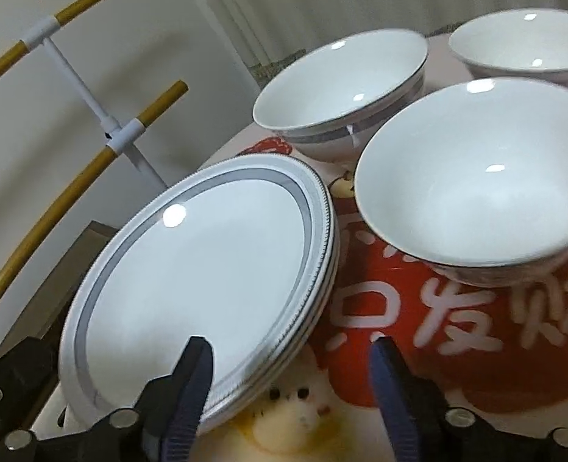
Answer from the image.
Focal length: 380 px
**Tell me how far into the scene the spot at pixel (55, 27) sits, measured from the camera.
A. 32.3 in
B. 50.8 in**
A

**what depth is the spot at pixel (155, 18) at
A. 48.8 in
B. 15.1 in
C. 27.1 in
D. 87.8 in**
A

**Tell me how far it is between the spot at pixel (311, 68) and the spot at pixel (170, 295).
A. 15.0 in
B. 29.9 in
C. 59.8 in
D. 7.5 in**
D

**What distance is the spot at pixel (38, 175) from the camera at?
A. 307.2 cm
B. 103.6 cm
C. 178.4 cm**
B

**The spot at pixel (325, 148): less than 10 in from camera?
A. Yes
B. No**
A

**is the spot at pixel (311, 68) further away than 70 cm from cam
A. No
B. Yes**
A

